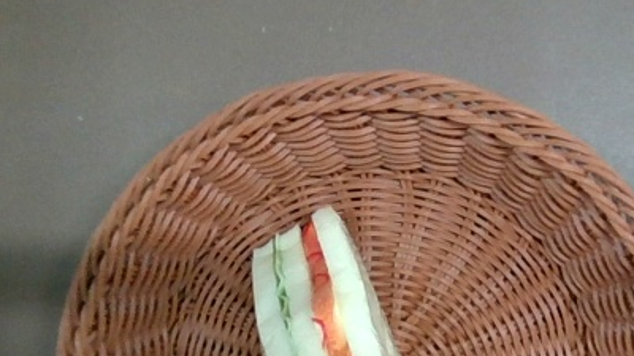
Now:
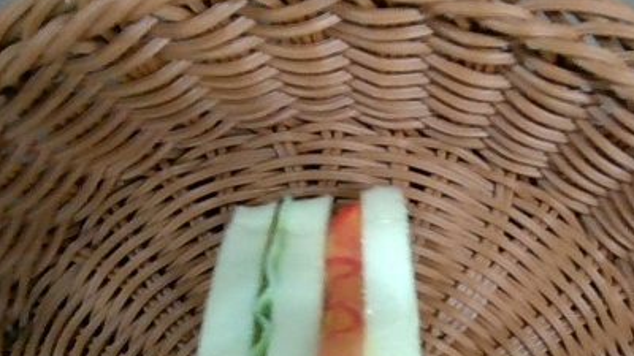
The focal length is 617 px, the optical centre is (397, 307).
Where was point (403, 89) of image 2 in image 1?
[325, 151]
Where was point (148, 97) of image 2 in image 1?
[197, 209]
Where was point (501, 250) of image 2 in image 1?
[416, 216]
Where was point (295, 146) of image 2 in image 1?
[281, 203]
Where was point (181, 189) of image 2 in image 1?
[229, 251]
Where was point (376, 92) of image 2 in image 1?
[312, 158]
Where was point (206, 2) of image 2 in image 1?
[211, 153]
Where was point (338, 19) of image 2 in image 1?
[275, 134]
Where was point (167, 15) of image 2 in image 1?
[195, 166]
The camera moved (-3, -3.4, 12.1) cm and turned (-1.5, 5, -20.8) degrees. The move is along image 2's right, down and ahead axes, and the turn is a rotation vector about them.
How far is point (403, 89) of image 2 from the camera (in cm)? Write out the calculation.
Match in image 1: (325, 151)
Lens distortion: small
Corrected for the turn = (325, 151) rotated by (1.5, -5, 20.8) degrees = (335, 107)
Disparity in x = 335 − 403 = -68 px
Pixels from centre = 335 − 397 = -62 px
Depth = (focal length × move right − pixels from centre × move ahead) / disparity = (617 × (-3) − (-62) × 12.1) / (-68) = (-1851 − (-750.2)) / (-68) = -1100.8 / (-68) = 16.2 cm
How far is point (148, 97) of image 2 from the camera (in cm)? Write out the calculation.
Match in image 1: (197, 209)
Lens distortion: small
Corrected for the turn = (197, 209) rotated by (1.5, -5, 20.8) degrees = (189, 113)
Disparity in x = 189 − 148 = 41 px
Pixels from centre = 189 − 397 = -208 px
Depth = (focal length × move right − pixels from centre × move ahead) / disparity = (617 × (-3) − (-208) × 12.1) / 41 = (-1851 − (-2516.8)) / 41 = 665.8 / 41 = 16.2 cm
